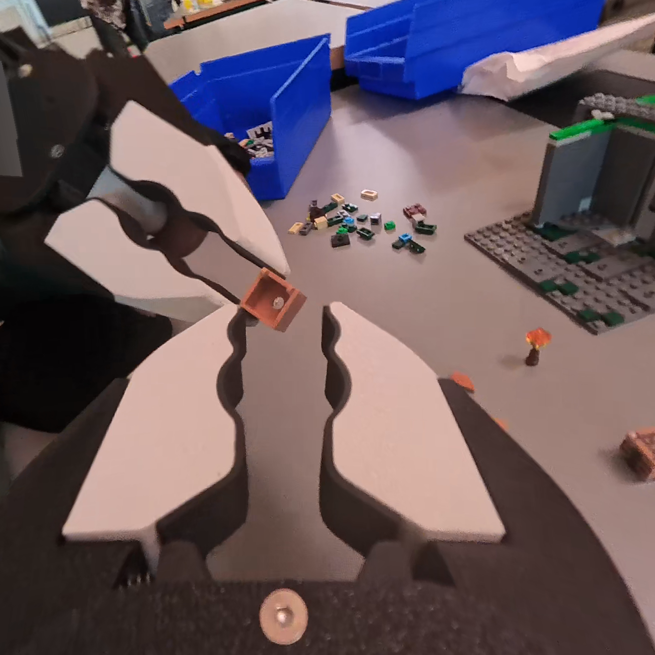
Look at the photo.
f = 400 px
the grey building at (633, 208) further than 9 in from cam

yes

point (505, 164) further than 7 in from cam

yes

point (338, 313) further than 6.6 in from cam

no

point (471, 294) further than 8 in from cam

yes

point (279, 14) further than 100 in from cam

no

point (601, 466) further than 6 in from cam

yes

